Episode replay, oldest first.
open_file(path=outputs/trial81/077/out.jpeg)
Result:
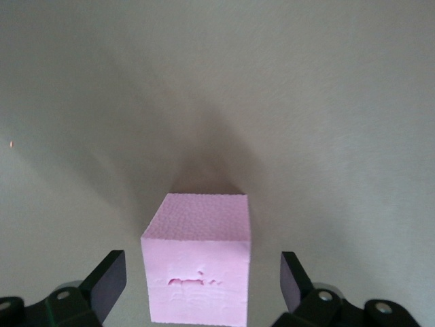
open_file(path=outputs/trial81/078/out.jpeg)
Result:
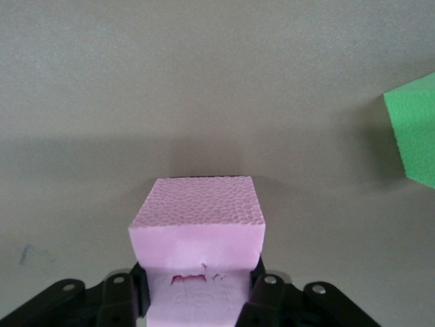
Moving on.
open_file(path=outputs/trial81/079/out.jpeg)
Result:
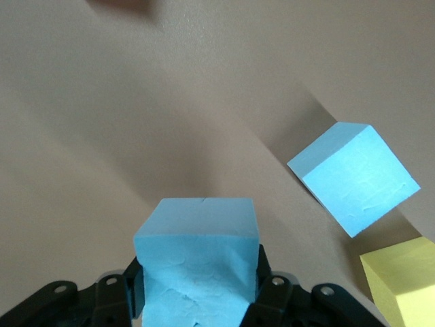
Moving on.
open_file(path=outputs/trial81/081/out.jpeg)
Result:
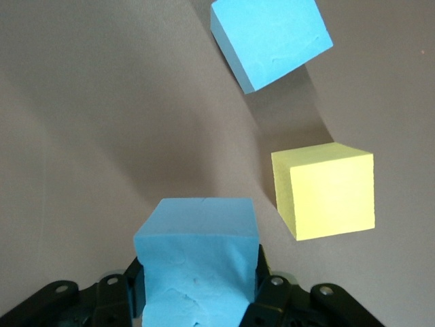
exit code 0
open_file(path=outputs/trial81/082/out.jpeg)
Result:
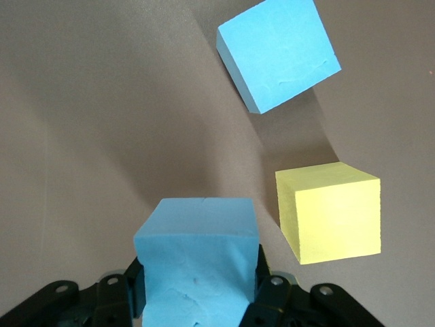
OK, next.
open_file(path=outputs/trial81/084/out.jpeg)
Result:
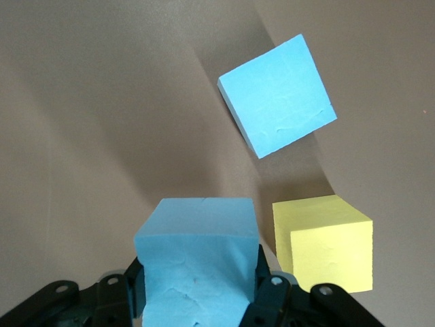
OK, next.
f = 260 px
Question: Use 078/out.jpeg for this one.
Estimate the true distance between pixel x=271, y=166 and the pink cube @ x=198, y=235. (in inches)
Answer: Approx. 3.2 in

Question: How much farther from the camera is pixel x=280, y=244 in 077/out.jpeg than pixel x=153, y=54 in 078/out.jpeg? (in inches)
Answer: 1.8 in

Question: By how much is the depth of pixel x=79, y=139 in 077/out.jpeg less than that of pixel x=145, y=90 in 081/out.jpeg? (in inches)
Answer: 1.6 in

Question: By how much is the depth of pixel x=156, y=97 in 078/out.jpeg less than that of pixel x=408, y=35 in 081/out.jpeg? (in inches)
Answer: 2.4 in

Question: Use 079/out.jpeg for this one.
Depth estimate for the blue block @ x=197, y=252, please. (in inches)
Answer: Approx. 5.0 in

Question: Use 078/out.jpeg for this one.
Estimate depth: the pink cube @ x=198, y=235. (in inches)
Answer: Approx. 4.5 in

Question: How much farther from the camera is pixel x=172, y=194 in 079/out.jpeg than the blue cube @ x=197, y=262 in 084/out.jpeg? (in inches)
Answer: 5.2 in

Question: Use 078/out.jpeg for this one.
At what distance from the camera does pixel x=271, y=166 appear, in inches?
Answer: Approx. 6.9 in

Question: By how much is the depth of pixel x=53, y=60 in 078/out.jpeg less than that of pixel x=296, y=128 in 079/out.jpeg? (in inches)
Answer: 3.0 in

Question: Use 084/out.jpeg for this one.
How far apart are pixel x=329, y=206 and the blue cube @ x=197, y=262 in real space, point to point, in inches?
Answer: Approx. 5.8 in

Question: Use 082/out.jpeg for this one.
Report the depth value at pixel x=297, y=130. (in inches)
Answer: Approx. 9.3 in

